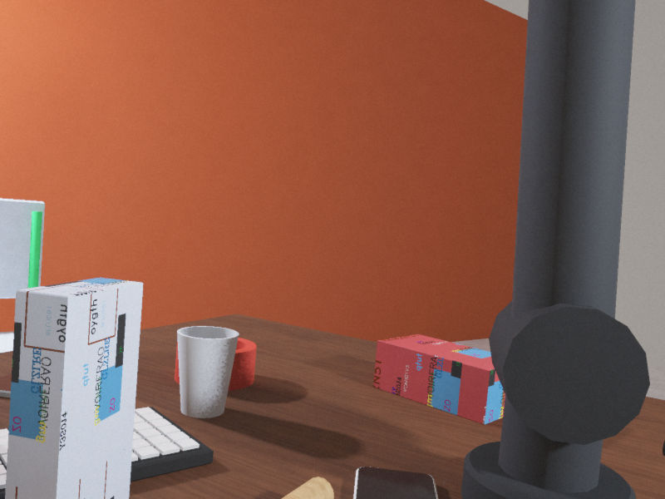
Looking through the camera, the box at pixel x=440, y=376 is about 0.756 m away.
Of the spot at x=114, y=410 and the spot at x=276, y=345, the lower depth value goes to the spot at x=114, y=410.
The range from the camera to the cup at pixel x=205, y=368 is 0.647 m.
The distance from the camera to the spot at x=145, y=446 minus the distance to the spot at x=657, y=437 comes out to -0.194 m.
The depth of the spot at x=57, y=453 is 0.363 m.
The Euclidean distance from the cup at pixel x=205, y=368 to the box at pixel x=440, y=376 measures 0.295 m.
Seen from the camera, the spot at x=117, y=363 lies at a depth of 0.418 m.
